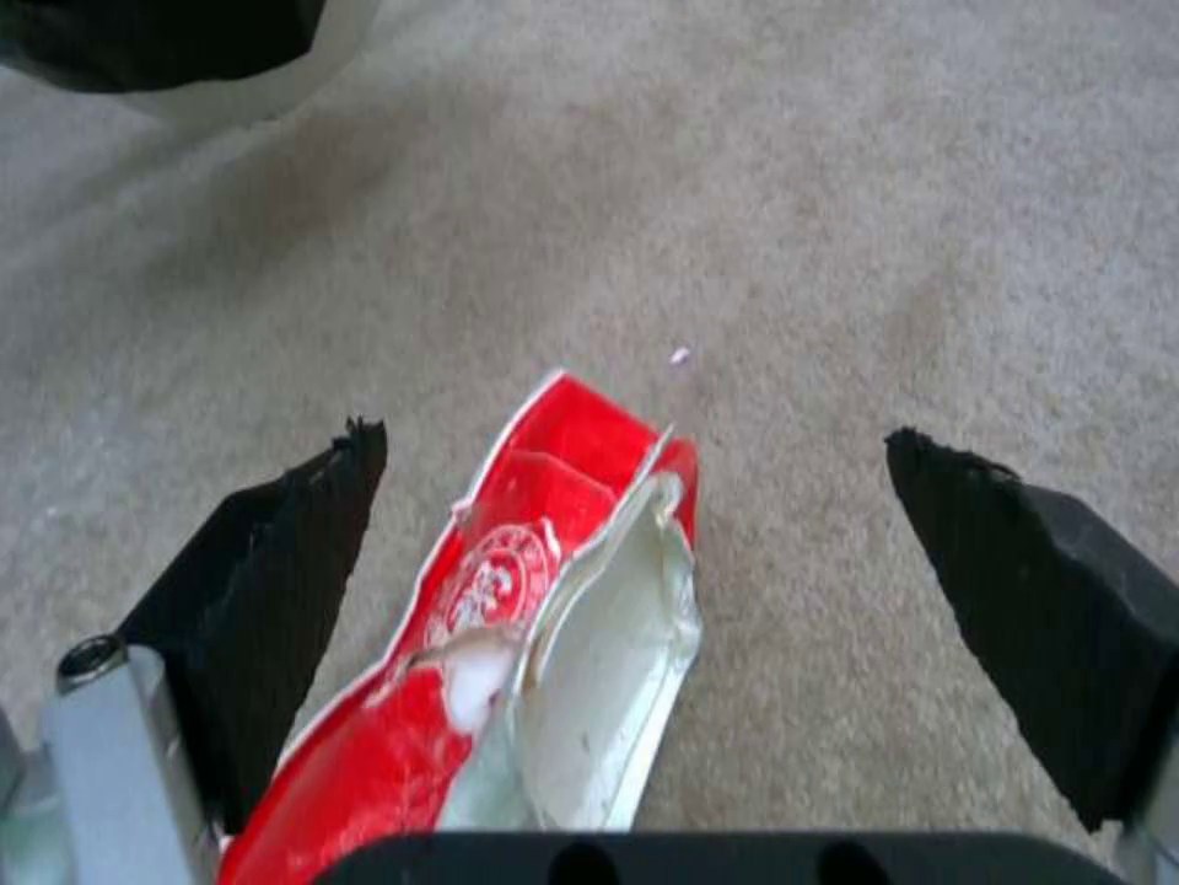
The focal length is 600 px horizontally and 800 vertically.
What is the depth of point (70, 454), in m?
0.252
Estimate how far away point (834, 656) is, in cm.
19.9
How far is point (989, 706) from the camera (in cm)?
18.9
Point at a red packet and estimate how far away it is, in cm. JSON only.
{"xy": [513, 708], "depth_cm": 11.4}
